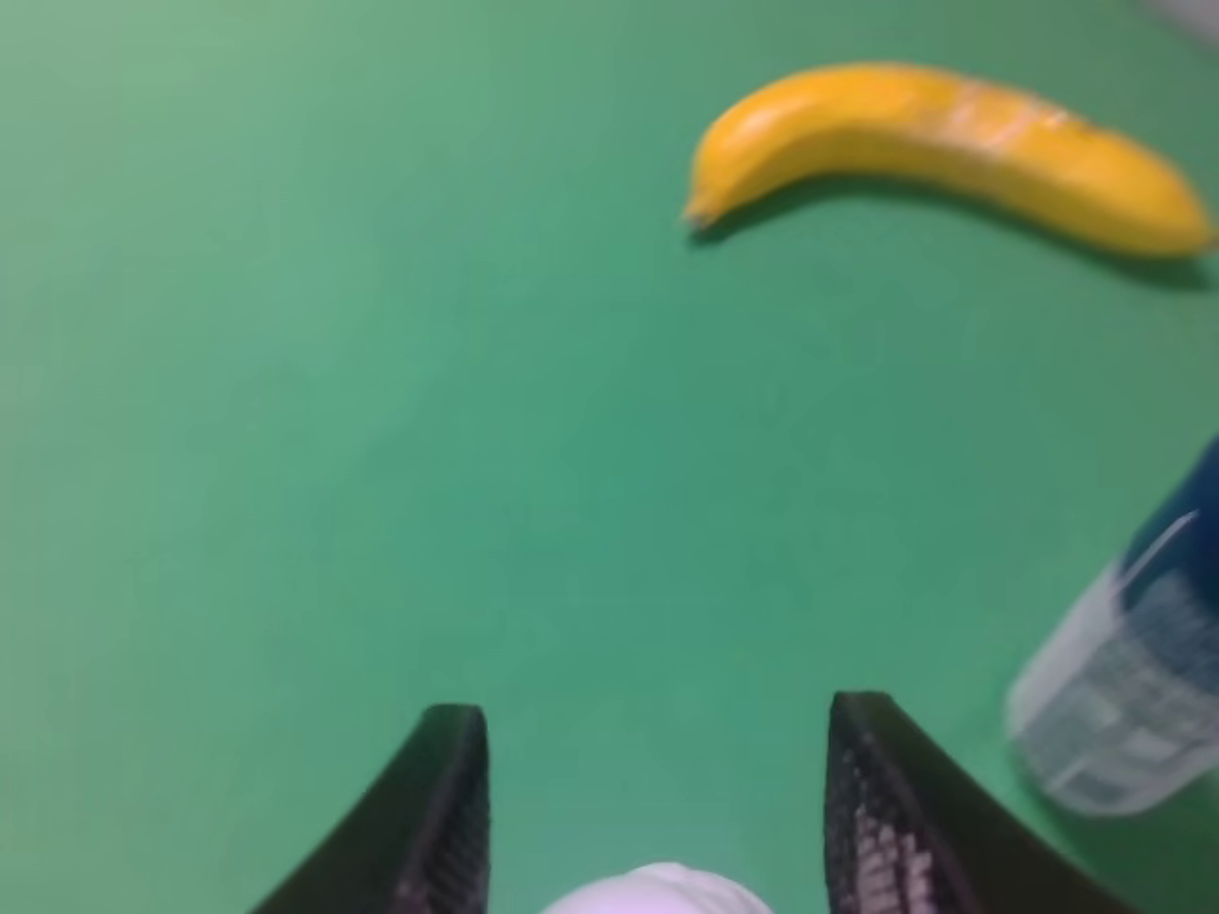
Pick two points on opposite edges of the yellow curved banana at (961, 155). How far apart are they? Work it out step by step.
Real size ≈ 16.0 cm
Opposite edges: (702, 138), (1174, 170)
Apparent size = sqrt((1174 - 702)^2 + (170 - 138)^2) = 473 px
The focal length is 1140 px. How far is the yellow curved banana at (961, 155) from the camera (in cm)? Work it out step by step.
Depth = focal length * real size / apparent size = 1140 * 16.0 / 473 = 38.6 cm
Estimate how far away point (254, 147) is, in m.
0.463
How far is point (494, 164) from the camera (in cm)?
45.1
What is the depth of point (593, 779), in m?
0.326
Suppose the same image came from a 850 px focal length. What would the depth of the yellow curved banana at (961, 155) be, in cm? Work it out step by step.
Depth = focal length * real size / apparent size = 850 * 16.0 / 473 = 28.8 cm
